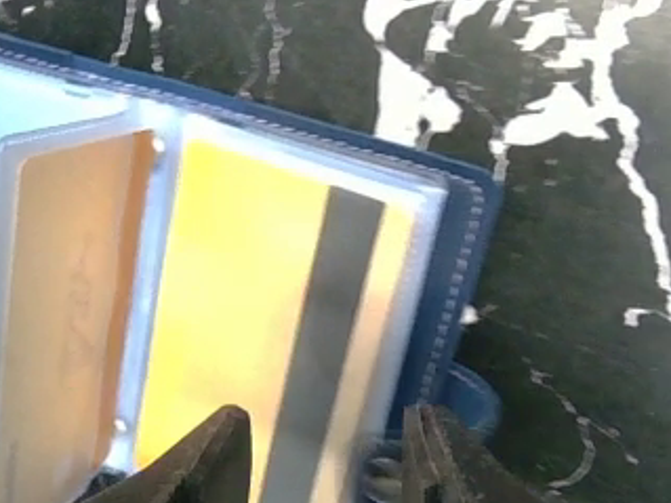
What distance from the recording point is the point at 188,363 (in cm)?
19.2

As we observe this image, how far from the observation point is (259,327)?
183 mm

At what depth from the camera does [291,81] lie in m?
0.182

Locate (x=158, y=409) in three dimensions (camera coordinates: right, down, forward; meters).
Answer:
(-0.042, 0.038, 0.198)

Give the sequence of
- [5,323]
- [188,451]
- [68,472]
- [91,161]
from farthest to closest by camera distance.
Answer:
1. [68,472]
2. [91,161]
3. [5,323]
4. [188,451]

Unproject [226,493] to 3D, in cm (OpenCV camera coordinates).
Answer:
(-1.6, 3.6, 12.2)

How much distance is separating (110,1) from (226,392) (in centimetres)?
9.2

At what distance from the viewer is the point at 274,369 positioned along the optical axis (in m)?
0.184

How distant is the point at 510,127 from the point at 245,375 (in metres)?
0.079

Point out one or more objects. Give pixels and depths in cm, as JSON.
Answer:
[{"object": "yellow-orange credit card", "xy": [247, 352], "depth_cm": 18.6}, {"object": "tan card", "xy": [72, 308], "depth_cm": 16.6}]

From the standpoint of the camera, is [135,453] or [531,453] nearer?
[531,453]

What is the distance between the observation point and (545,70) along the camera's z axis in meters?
0.164

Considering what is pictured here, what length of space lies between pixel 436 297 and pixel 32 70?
0.103 metres

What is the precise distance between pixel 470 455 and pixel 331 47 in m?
0.098

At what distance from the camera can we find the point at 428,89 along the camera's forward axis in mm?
172

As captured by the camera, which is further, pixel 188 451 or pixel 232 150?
pixel 232 150

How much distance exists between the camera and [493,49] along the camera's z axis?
0.166 metres

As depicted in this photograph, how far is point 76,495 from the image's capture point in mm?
193
